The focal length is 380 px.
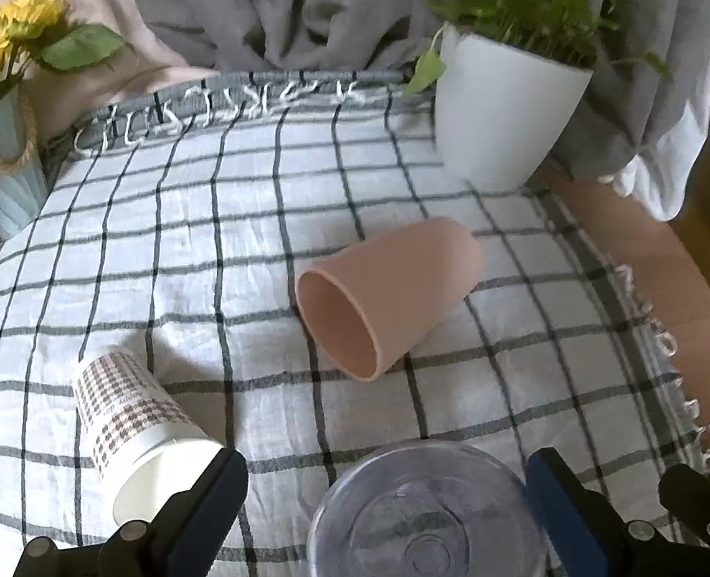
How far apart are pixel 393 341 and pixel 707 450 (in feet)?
0.962

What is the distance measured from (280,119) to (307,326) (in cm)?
29.4

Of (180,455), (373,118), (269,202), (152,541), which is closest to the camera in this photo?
(152,541)

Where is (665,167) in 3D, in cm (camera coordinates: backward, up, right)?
(-35.8, 17.8, 39.1)

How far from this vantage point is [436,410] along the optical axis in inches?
8.89

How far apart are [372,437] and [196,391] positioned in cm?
11.6

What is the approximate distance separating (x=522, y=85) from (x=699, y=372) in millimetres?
312

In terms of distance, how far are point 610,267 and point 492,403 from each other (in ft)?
0.620

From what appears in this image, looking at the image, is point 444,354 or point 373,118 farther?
point 373,118

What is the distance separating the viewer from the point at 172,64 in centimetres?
41.3

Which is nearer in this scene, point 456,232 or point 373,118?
point 456,232

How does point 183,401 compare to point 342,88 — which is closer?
point 183,401

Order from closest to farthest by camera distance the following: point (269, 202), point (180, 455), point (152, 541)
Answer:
point (152, 541)
point (180, 455)
point (269, 202)

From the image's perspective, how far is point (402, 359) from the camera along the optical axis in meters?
0.247

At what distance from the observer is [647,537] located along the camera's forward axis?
5.2cm

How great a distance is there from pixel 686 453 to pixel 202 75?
25.76 inches

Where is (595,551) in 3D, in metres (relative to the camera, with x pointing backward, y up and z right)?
(-0.055, -0.054, 0.051)

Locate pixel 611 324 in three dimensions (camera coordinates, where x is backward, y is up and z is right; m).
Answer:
(-0.271, -0.023, 0.217)

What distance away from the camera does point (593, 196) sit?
15.40 inches

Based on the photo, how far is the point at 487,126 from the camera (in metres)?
0.308

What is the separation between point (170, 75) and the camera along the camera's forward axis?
0.413m

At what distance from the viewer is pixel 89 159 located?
0.397 m

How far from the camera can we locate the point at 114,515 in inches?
5.08
